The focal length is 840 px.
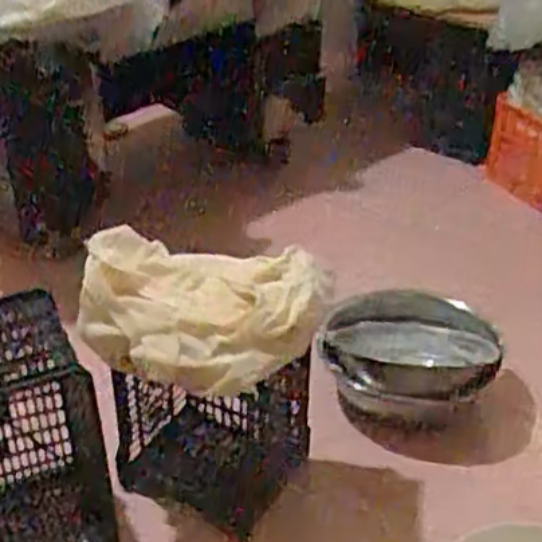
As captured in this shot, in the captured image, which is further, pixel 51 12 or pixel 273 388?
pixel 273 388

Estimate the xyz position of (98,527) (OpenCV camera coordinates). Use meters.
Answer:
(-0.352, 0.526, 1.680)

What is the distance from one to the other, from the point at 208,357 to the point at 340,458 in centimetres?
54.1

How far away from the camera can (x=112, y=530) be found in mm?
1678

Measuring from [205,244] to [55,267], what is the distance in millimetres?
300

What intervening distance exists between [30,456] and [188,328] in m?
0.519

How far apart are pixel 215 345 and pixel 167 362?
9.6 centimetres

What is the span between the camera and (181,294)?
1485 millimetres

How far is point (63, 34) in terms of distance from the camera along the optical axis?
144.6cm

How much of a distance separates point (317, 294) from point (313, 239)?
0.386m

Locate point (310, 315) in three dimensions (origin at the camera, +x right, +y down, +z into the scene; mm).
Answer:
(79, 91, 1702)

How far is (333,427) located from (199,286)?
0.529 m

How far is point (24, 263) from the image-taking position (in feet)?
4.914

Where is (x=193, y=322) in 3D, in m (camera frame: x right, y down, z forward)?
(-0.135, 0.091, 1.468)

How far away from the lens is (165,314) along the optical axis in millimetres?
1479

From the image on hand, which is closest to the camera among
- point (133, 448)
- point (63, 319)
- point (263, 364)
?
point (263, 364)

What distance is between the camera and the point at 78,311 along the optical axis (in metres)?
1.480

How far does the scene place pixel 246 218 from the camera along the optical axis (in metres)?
1.550

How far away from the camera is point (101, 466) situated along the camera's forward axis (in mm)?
1694

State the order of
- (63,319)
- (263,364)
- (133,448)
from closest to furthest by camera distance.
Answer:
(263,364) → (63,319) → (133,448)

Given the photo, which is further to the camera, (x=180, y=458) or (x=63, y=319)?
(x=180, y=458)

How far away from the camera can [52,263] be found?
148.3 cm

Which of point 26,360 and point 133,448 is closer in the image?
point 26,360
